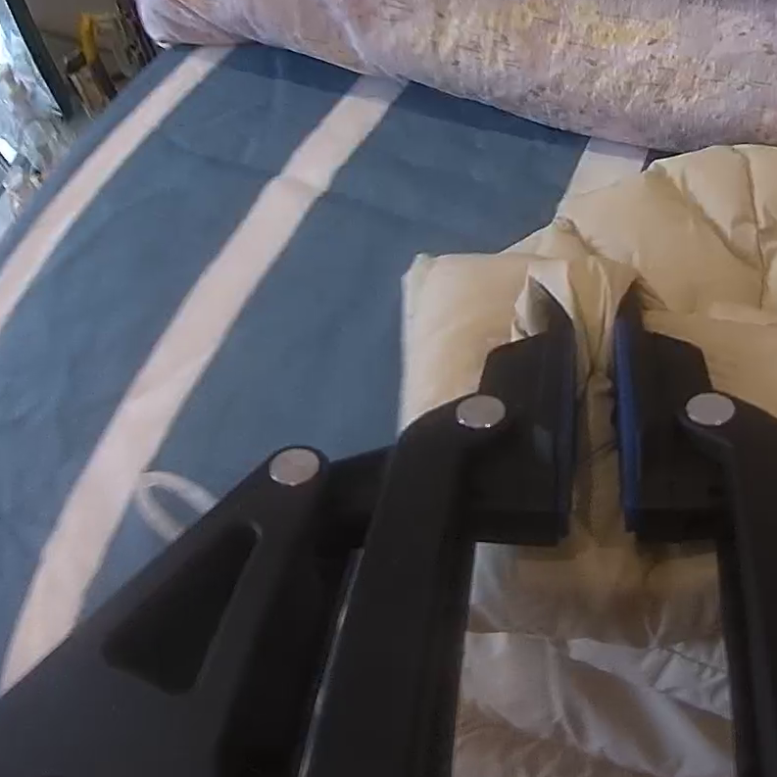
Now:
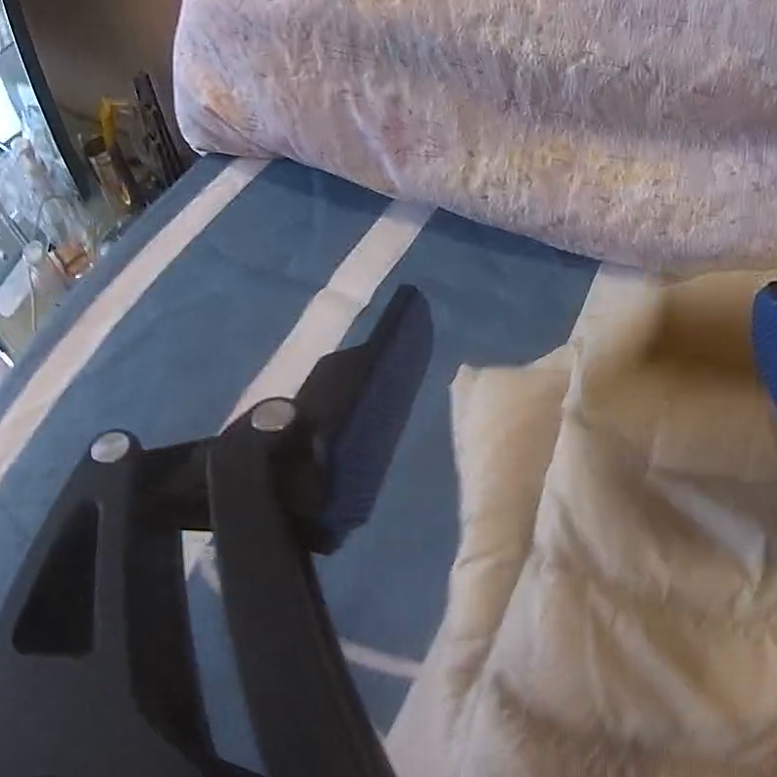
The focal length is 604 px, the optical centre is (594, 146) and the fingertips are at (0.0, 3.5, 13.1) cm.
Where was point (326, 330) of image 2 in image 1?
[281, 217]
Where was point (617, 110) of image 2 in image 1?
out of view
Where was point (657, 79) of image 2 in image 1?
out of view
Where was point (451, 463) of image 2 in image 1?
[398, 368]
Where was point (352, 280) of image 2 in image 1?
[311, 164]
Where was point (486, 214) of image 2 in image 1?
[458, 82]
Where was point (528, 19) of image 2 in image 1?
out of view
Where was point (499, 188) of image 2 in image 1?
[472, 52]
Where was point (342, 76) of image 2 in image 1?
out of view
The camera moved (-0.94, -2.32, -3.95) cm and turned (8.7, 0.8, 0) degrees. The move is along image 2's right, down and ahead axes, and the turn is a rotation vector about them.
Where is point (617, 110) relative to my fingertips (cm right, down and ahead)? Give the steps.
In image 1: out of view, so can't triangulate
Estimated depth ≈ 29.6 cm
Right of the camera = (x − centre x) × depth / focal length = (617 − 594) × 29.6 / 604 = 1.1 cm
Down from the camera = (y − centre y) × depth / focal length = (110 − 146) × 29.6 / 604 = -1.8 cm
From the fingertips = (right, down, depth) − fingertips = (1.1, -1.8, 29.6) − (0.0, 3.5, 13.1) = (1.1, -5.3, 16.5) cm
Between the fingers? no
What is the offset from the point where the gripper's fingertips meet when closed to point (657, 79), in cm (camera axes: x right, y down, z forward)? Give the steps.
In image 1: out of view, so can't triangulate
Estimated depth ≈ 28.1 cm
Right of the camera = (x − centre x) × depth / focal length = (657 − 594) × 28.1 / 604 = 2.9 cm
Down from the camera = (y − centre y) × depth / focal length = (79 − 146) × 28.1 / 604 = -3.1 cm
From the fingertips = (right, down, depth) − fingertips = (2.9, -3.1, 28.1) − (0.0, 3.5, 13.1) = (2.9, -6.6, 15.0) cm
Between the fingers? no
